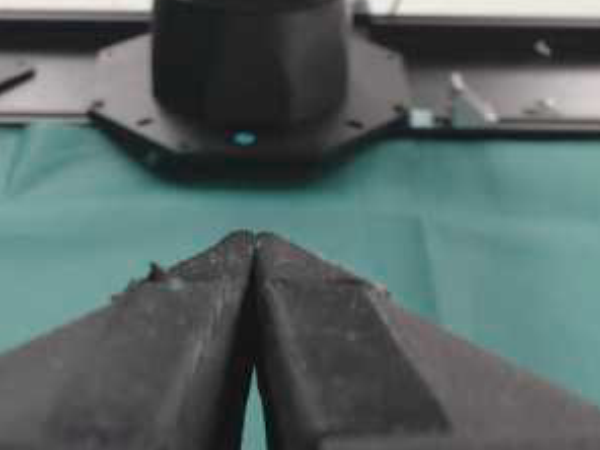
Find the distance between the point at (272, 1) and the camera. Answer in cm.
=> 64.8
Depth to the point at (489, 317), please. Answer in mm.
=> 587
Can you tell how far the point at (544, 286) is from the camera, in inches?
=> 24.1
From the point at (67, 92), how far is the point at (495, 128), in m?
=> 0.245
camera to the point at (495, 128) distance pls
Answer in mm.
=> 729
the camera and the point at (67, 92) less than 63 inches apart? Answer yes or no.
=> Yes
